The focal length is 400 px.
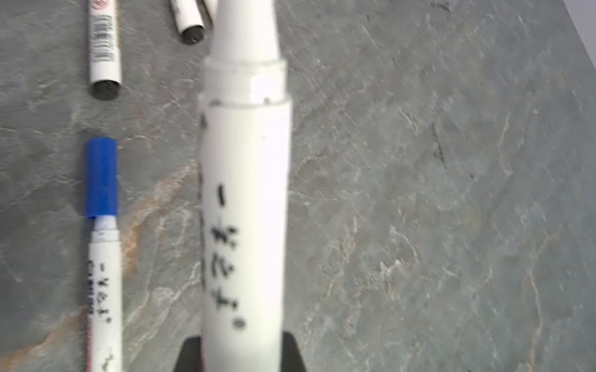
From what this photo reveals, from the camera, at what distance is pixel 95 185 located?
6.57 inches

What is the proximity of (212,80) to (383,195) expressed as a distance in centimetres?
24.4

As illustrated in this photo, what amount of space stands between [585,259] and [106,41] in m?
0.443

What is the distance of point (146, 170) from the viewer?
192 mm

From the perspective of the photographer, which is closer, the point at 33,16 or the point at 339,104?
the point at 33,16

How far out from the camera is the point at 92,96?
7.14 inches

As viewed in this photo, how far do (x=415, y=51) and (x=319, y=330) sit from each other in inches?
8.79

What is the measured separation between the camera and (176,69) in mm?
211

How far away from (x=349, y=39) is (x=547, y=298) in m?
0.253

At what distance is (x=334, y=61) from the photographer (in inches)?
11.23

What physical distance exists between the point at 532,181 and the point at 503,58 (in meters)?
0.114

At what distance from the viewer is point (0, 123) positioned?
0.511ft

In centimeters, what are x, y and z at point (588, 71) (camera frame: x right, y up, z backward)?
(34.1, 13.4, -53.6)

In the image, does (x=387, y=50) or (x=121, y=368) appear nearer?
(x=121, y=368)

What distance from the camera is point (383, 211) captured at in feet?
0.934

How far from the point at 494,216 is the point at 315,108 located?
0.181 m

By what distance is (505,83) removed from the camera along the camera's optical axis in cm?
41.2

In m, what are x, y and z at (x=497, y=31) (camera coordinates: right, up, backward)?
(0.196, 0.149, -0.428)

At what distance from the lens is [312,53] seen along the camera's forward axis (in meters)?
0.274

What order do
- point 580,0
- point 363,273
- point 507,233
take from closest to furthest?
point 363,273, point 507,233, point 580,0

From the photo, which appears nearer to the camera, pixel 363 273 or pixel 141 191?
pixel 141 191

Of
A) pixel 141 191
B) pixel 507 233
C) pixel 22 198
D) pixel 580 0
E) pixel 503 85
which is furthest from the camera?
pixel 580 0

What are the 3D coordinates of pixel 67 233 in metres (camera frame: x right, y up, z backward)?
(-0.102, -0.020, -0.166)
